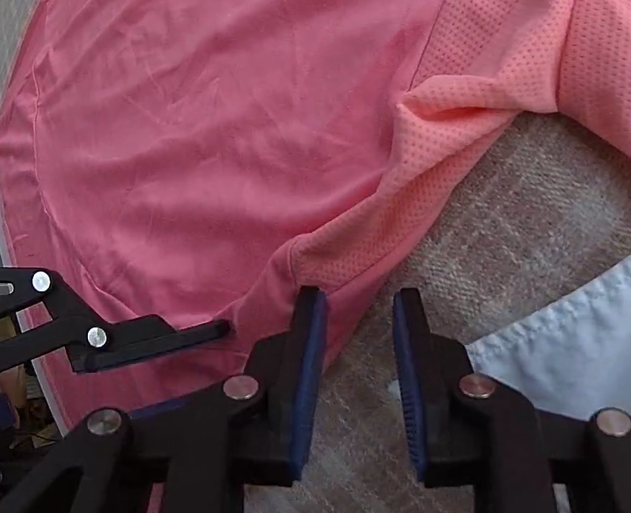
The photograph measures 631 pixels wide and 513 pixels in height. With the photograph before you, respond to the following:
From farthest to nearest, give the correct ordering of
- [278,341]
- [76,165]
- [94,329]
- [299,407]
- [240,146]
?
[76,165]
[240,146]
[94,329]
[278,341]
[299,407]

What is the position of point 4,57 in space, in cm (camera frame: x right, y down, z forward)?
(-41.4, -23.4, 44.3)

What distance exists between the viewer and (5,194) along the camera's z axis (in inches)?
15.36

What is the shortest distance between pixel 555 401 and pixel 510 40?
96 millimetres

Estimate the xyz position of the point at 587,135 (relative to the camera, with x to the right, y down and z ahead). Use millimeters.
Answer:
(73, -30, 102)

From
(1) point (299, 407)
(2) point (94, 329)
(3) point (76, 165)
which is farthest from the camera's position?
(3) point (76, 165)

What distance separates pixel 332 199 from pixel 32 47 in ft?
1.203

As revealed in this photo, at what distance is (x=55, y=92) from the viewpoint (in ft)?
0.949

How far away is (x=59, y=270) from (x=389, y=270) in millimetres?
248

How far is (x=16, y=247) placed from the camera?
36.5 centimetres

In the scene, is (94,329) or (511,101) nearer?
(511,101)

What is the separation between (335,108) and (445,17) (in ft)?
0.156

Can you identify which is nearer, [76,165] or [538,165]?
[538,165]

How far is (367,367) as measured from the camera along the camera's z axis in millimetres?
149

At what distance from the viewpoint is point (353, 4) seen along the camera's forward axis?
0.451 feet

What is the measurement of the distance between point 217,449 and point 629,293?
0.093 meters

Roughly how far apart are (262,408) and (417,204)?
72 millimetres

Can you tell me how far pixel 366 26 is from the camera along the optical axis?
0.443 feet

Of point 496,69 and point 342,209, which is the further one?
point 342,209

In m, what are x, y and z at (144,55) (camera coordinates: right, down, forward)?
(-0.095, -0.105, 0.215)

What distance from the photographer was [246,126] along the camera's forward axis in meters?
0.170

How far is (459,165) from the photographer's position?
119 mm

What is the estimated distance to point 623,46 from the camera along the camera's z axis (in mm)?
80
